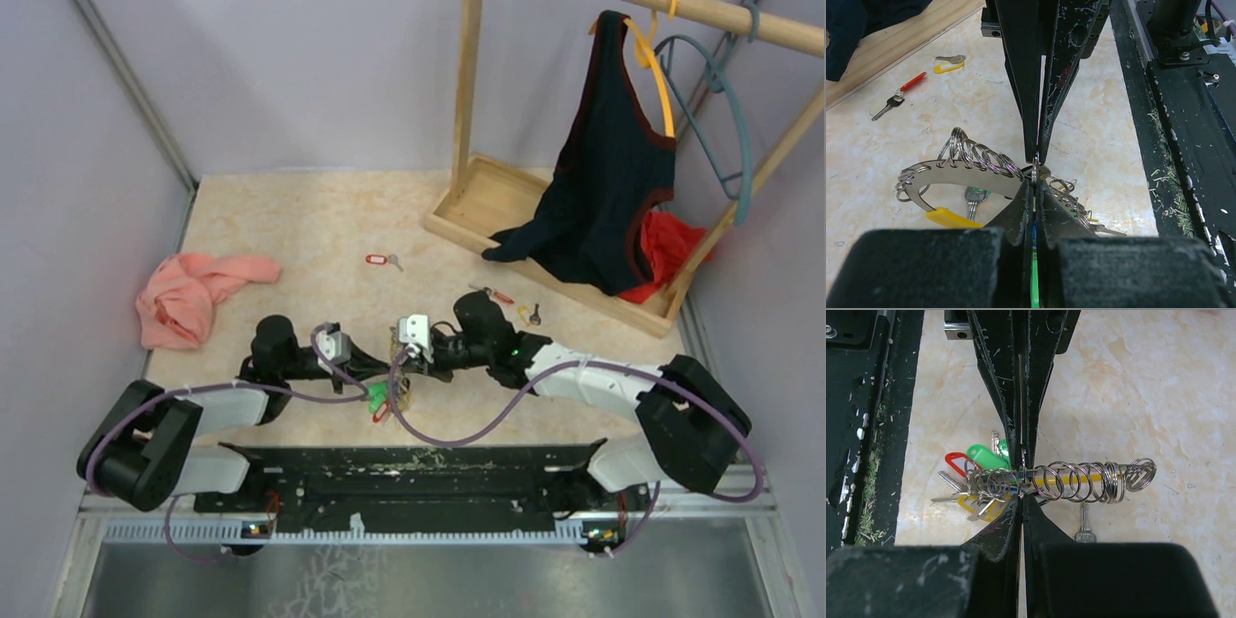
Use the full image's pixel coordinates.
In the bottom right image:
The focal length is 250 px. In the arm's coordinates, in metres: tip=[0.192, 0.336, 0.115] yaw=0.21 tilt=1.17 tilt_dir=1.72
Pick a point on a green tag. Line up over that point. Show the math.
Green tag: pixel (983, 454)
Spot straight below the gripper: (1010, 516)
Error right in the image: about -0.030 m
Error up in the image: about 0.062 m
Image right, in the arm's axes = (cos(yaw), sin(yaw)) = (cos(0.21), sin(0.21)) = (0.978, 0.208)
Image up, in the arm's axes = (-sin(yaw), cos(yaw)) = (-0.208, 0.978)
Move = error right * image right + error up * image up = -0.030 * (0.978, 0.208) + 0.062 * (-0.208, 0.978) = (-0.042, 0.054) m
Target = tip + move = (0.192, 0.336) + (-0.042, 0.054) = (0.150, 0.390) m
Distance to move = sqrt((-0.042)^2 + 0.054^2) = 0.068 m
Lined up before moving (within 0.02 m)? 0.068 >= 0.02, so no
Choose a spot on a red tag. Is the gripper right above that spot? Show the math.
Red tag: pixel (957, 462)
Spot straight below the gripper: (1010, 516)
Error right in the image: about -0.055 m
Error up in the image: about 0.053 m
Image right, in the arm's axes = (cos(yaw), sin(yaw)) = (cos(0.21), sin(0.21)) = (0.978, 0.208)
Image up, in the arm's axes = (-sin(yaw), cos(yaw)) = (-0.208, 0.978)
Move = error right * image right + error up * image up = -0.055 * (0.978, 0.208) + 0.053 * (-0.208, 0.978) = (-0.065, 0.040) m
Target = tip + move = (0.192, 0.336) + (-0.065, 0.040) = (0.127, 0.376) m
Distance to move = sqrt((-0.065)^2 + 0.040^2) = 0.076 m
Lined up (within 0.02 m)? 0.076 >= 0.02, so no
